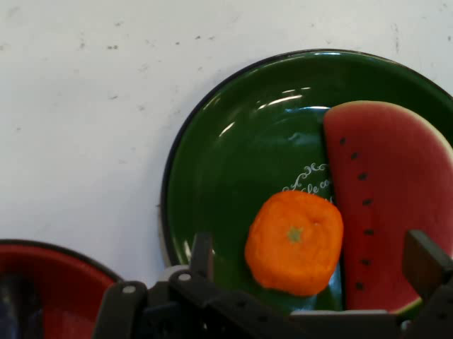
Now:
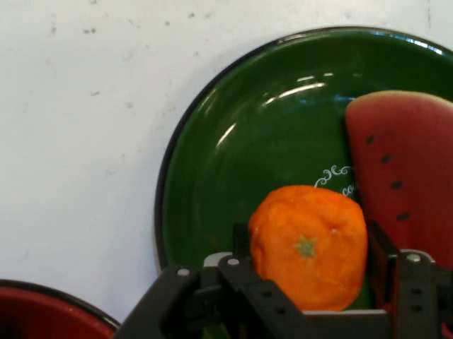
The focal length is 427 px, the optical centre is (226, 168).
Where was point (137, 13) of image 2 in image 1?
[152, 34]
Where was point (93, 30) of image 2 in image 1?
[115, 47]
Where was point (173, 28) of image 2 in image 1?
[181, 47]
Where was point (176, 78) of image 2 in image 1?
[182, 87]
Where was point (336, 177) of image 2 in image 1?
[315, 173]
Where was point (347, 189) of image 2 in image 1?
[324, 183]
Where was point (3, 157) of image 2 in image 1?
[34, 147]
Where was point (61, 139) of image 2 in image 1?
[83, 134]
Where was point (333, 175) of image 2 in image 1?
[312, 171]
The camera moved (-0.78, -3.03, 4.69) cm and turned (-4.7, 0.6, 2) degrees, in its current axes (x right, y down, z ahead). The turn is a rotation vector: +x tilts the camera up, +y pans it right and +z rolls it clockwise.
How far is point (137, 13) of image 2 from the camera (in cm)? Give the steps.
Same point in image 1: (152, 34)
Lens distortion: small
With the camera's turn undone = (152, 34) rotated by (4.7, -0.6, -2) degrees = (140, -3)
Parallax in y = -3 − 13 = -16 px
Pixels from centre = -3 − 168 = -171 px
Depth = (focal length × move down − pixels from centre × move ahead) ÷ parallax = (427 × (-3.03) − (-171) × 4.69) ÷ (-16) = (-1293.81 − (-801.99)) ÷ (-16) = -491.82 ÷ (-16) = 30.7 cm
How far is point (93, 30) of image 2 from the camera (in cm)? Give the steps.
Same point in image 1: (115, 47)
Lens distortion: small
With the camera's turn undone = (115, 47) rotated by (4.7, -0.6, -2) degrees = (102, 12)
Parallax in y = 12 − 30 = -18 px
Pixels from centre = 12 − 168 = -156 px
Depth = (focal length × move down − pixels from centre × move ahead) ÷ parallax = (427 × (-3.03) − (-156) × 4.69) ÷ (-18) = (-1293.81 − (-731.64)) ÷ (-18) = -562.17 ÷ (-18) = 31.2 cm
